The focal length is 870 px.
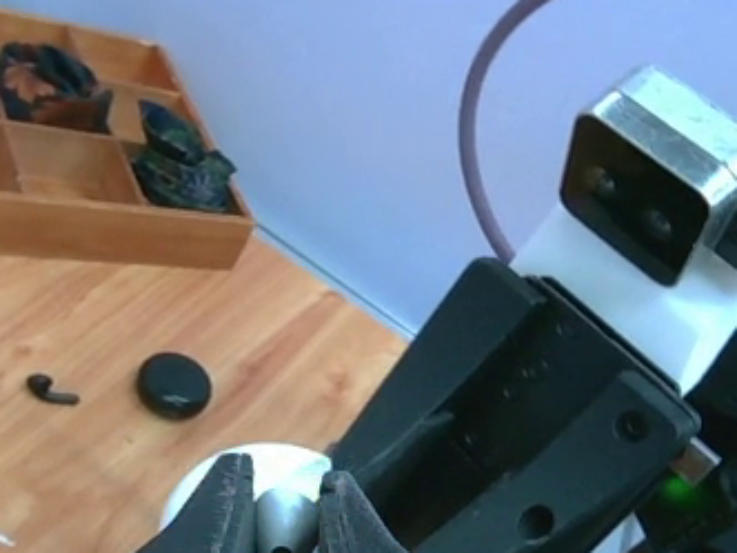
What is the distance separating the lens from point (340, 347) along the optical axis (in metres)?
0.68

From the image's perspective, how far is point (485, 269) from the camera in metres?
0.23

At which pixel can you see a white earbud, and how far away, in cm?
[289, 531], 14.2 cm

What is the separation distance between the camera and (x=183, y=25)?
802 mm

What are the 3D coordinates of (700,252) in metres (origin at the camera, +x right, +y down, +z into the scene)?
(0.081, -0.005, 0.222)

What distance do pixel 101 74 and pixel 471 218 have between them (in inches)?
14.18

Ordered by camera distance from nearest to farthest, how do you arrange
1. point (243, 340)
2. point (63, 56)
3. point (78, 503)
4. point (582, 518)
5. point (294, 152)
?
1. point (582, 518)
2. point (78, 503)
3. point (243, 340)
4. point (63, 56)
5. point (294, 152)

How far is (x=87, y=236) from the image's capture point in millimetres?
599

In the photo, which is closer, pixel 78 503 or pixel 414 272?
pixel 78 503

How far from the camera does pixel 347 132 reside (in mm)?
783

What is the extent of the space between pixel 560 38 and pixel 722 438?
0.45 meters

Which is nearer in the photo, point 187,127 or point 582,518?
point 582,518

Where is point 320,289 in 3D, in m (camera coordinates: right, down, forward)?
(-0.041, 0.012, 0.728)

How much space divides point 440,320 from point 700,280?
0.218 feet

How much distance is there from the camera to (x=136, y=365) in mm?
558

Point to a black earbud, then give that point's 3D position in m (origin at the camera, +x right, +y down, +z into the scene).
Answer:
(45,394), at (-0.192, 0.069, 0.496)

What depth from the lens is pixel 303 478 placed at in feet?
0.57

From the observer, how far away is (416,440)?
0.736ft

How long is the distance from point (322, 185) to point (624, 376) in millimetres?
614
